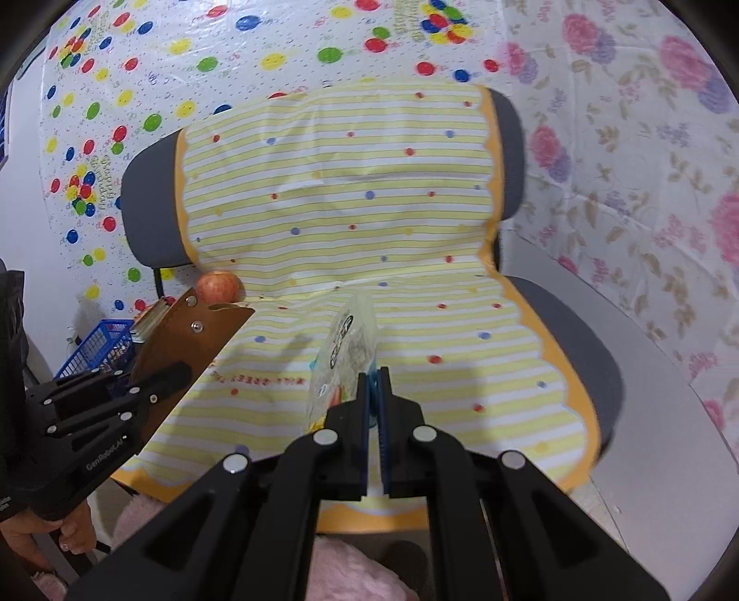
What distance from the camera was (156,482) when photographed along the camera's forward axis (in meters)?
0.196

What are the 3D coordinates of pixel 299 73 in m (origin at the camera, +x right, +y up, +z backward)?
(-0.147, 0.510, -0.438)

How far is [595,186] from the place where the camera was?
0.405 m

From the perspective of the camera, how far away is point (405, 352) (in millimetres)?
331

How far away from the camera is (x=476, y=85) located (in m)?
0.365

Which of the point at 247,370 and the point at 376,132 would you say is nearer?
the point at 247,370

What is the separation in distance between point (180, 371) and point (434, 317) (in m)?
0.316

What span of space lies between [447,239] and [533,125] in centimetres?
43.9

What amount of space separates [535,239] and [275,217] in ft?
2.112

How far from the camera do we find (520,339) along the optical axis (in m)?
0.320

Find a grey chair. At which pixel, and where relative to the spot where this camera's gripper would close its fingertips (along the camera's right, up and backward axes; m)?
(153, 221), offset (-0.434, 0.218, -0.300)

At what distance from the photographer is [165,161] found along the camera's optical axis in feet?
1.287

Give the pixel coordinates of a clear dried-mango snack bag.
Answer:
[347, 341]

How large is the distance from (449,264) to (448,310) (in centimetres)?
14.5

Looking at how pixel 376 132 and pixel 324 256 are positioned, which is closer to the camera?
pixel 376 132

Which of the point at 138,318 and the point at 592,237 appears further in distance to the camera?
the point at 592,237

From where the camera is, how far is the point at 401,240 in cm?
48.0

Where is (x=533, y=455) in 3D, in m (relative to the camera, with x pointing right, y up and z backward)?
(0.148, -0.129, -0.200)

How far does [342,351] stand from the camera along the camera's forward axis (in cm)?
16.9
